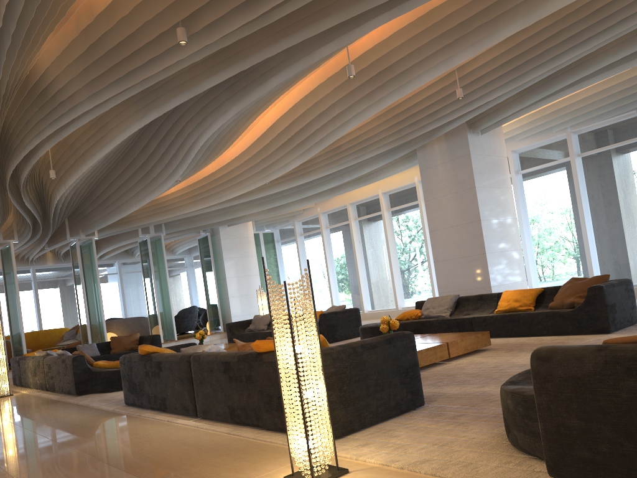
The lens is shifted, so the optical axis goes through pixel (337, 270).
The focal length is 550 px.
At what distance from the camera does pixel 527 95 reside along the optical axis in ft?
29.1

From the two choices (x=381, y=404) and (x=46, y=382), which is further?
(x=46, y=382)

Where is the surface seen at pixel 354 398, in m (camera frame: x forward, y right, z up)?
(3.63, 0.11, -0.84)

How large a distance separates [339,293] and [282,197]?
13.4ft

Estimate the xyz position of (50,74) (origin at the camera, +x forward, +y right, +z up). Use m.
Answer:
(6.37, -3.32, 2.27)

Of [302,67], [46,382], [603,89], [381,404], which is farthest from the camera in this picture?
[603,89]

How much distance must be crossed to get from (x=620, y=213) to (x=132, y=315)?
18.9 metres

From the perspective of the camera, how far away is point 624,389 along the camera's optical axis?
207 cm

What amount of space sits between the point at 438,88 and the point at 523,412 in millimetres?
6921

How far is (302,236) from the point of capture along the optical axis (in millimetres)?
18661

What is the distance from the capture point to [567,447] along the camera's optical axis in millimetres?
2260

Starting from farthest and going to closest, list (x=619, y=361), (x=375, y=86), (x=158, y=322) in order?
1. (x=158, y=322)
2. (x=375, y=86)
3. (x=619, y=361)

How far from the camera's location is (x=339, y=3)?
5.23 m

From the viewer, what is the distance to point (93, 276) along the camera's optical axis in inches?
608

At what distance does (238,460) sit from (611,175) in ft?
33.3

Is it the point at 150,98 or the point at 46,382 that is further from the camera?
the point at 46,382

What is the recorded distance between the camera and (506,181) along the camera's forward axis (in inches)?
431

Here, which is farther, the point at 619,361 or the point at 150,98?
the point at 150,98

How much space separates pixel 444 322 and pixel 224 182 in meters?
6.73

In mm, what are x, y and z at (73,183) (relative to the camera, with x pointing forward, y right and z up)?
(10223, -4902, 1622)

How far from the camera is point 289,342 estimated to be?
3.02 m

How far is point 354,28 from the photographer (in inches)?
222

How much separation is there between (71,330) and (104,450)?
15.3 metres
